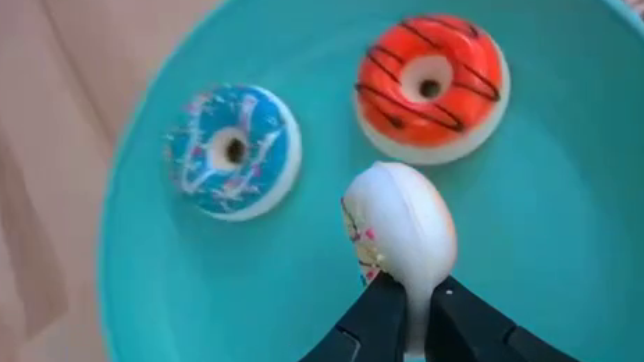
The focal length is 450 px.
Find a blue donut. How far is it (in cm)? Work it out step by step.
Location: (235, 144)
Endpoints: (196, 204), (276, 97)
Span in the image = sqrt((276 - 196)^2 + (204 - 97)^2) = 134 px
Physical span ≈ 4.7 cm
Distance = focal length * physical span / span in the image = 450 * 4.7 / 134 = 15.8 cm
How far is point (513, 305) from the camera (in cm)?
14.6
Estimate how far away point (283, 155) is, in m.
0.156
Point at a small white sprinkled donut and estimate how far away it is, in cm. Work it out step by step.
Location: (397, 216)
Endpoints: (380, 163), (428, 316)
Span in the image = sqrt((428 - 380)^2 + (316 - 163)^2) = 160 px
Physical span ≈ 3.4 cm
Distance = focal length * physical span / span in the image = 450 * 3.4 / 160 = 9.6 cm
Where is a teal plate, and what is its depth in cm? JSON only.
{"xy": [591, 197], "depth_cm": 14.1}
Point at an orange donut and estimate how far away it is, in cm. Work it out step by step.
Location: (433, 73)
Endpoints: (356, 89), (508, 89)
Span in the image = 508 - 356 = 152 px
Physical span ≈ 4.8 cm
Distance = focal length * physical span / span in the image = 450 * 4.8 / 152 = 14.2 cm
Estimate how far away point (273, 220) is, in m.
0.172
